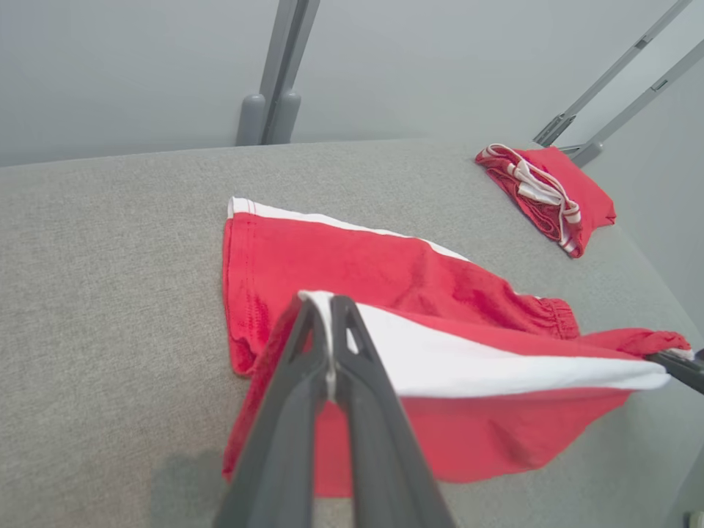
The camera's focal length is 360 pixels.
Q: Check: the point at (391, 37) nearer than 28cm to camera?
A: no
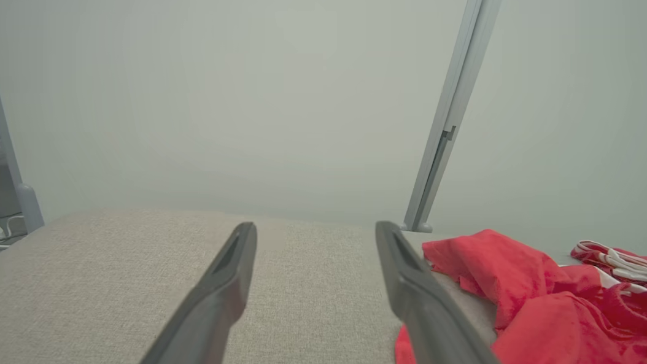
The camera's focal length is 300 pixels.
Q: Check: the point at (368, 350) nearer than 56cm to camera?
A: yes
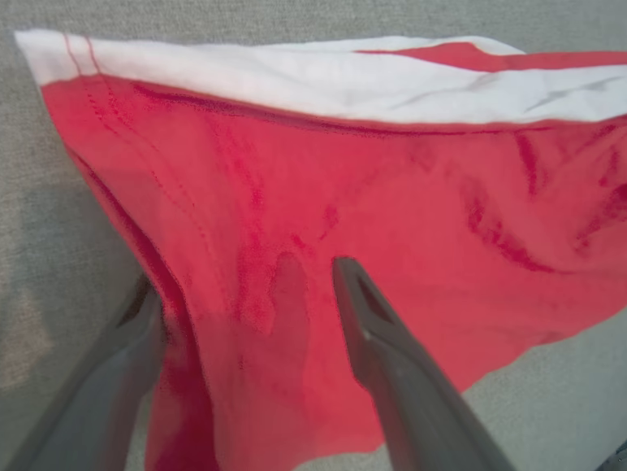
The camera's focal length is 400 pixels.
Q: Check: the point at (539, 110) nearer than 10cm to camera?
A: no
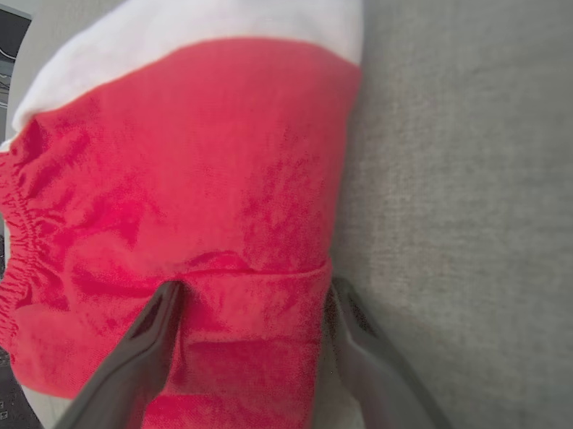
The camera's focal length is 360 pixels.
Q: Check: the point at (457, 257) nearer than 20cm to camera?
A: yes
